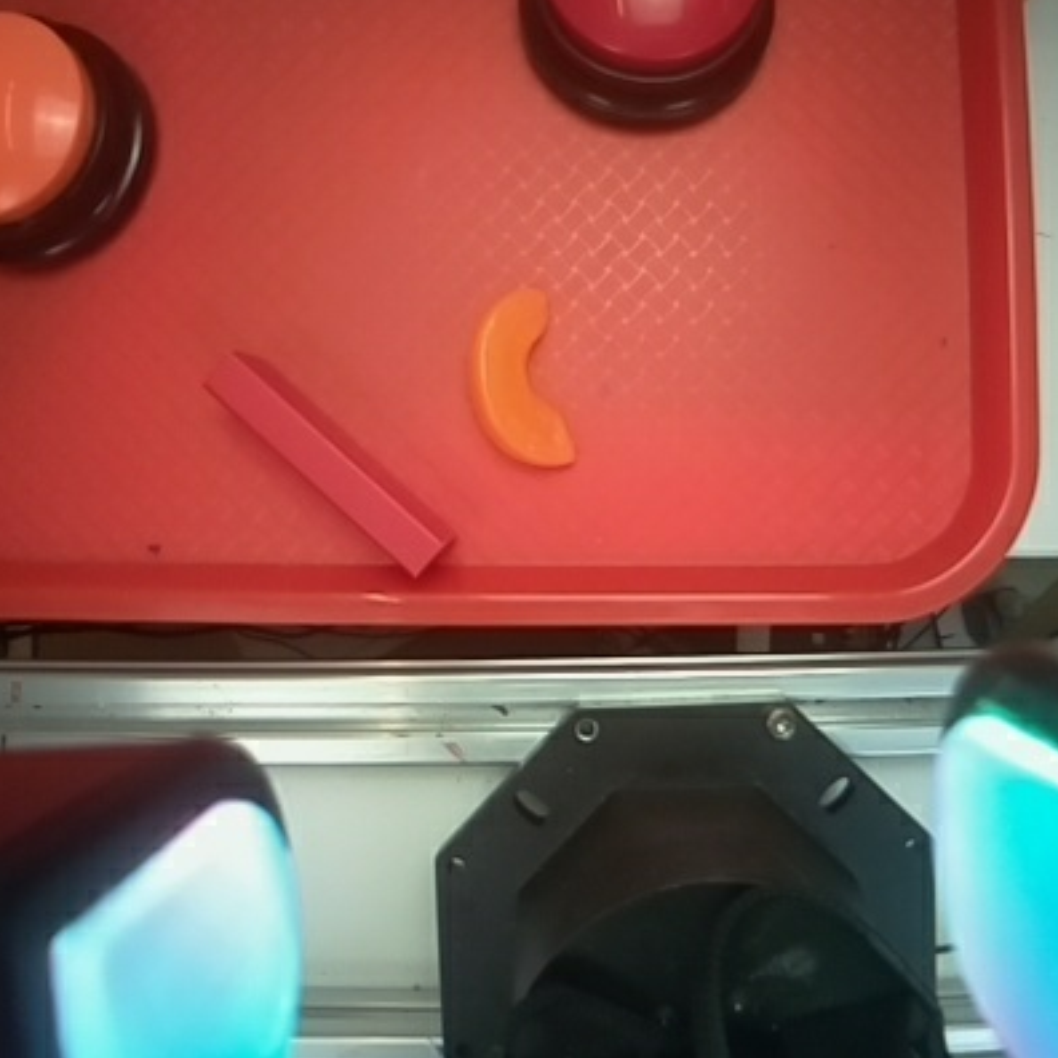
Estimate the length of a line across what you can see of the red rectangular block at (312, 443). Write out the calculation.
Physical size ≈ 9.0 cm
Opposite edges: (223, 361), (437, 558)
Size in pixels = √((437 - 223)² + (558 - 361)²) = 291 px
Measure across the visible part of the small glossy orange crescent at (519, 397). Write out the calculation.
Physical size ≈ 5.6 cm
Opposite edges: (502, 301), (531, 466)
Size in pixels = √((531 - 502)² + (466 - 301)²) = 168 px
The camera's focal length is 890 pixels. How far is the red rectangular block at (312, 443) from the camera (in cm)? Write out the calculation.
Depth = focal length · physical size / size in pixels = 890 · 9.0 / 291 = 27.5 cm
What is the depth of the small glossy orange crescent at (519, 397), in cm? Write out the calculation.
Depth = focal length · physical size / size in pixels = 890 · 5.6 / 168 = 29.7 cm
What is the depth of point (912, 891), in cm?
25.8
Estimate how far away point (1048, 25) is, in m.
0.318
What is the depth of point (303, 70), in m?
0.302
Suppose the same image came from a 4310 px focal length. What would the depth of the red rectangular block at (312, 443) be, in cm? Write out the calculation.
Depth = focal length · physical size / size in pixels = 4310 · 9.0 / 291 = 133.3 cm
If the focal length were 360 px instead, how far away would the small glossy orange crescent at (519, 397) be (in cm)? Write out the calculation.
Depth = focal length · physical size / size in pixels = 360 · 5.6 / 168 = 12.0 cm
